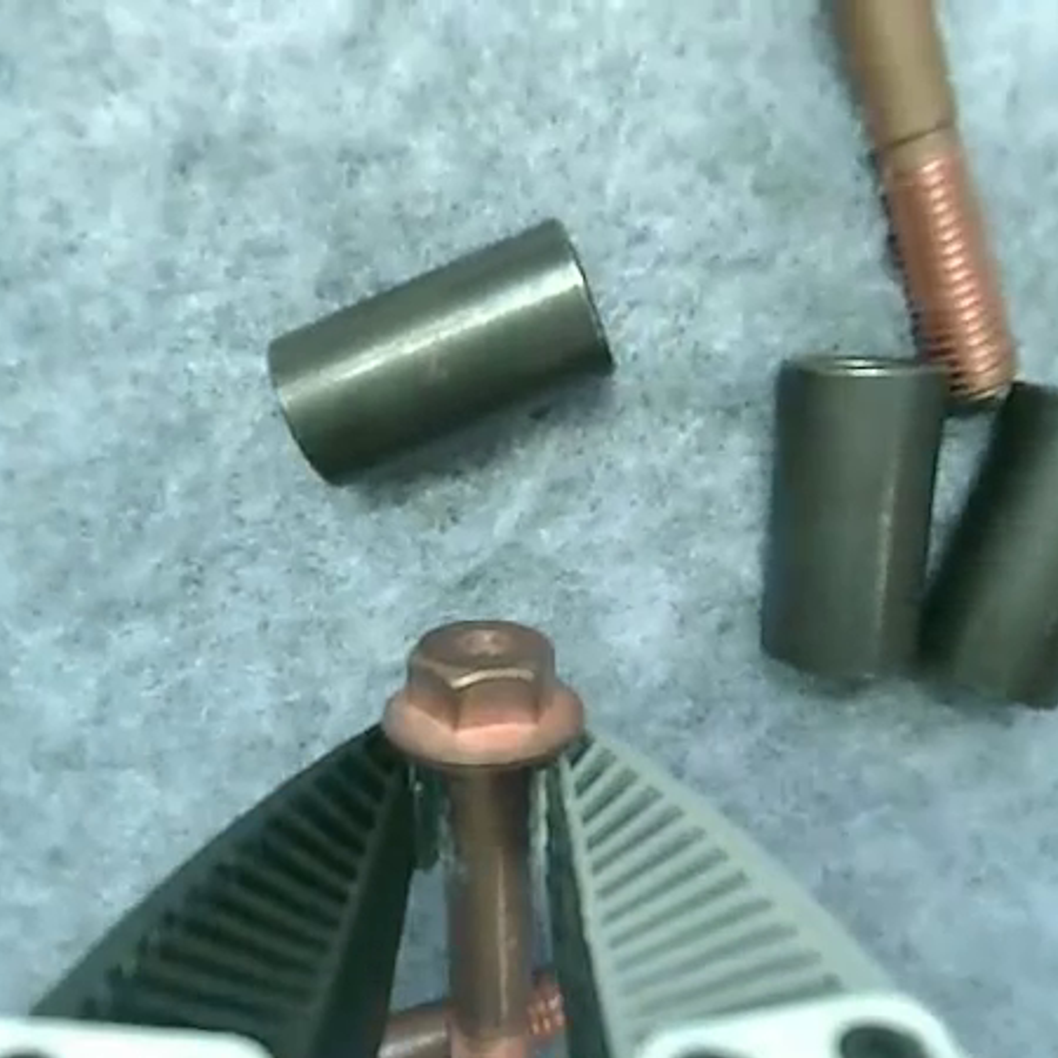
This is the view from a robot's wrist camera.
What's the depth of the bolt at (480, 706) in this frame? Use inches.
4.2 inches.
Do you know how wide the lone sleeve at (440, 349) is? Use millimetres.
16 millimetres.
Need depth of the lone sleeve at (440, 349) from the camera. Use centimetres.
11.0 centimetres.
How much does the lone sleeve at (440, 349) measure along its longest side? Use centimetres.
3.4 centimetres.
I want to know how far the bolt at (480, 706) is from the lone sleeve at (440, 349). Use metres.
0.037 metres.
